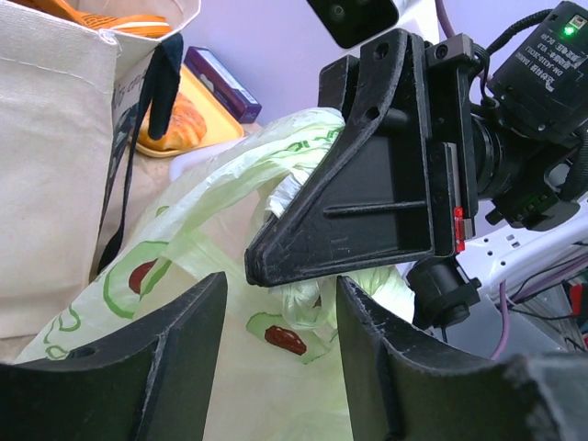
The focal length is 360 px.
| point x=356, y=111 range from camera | 156 mm |
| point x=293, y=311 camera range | 144 mm |
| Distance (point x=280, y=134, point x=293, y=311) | 75 mm |
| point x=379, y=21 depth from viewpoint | 189 mm |
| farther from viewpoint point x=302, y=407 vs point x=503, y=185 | point x=503, y=185 |
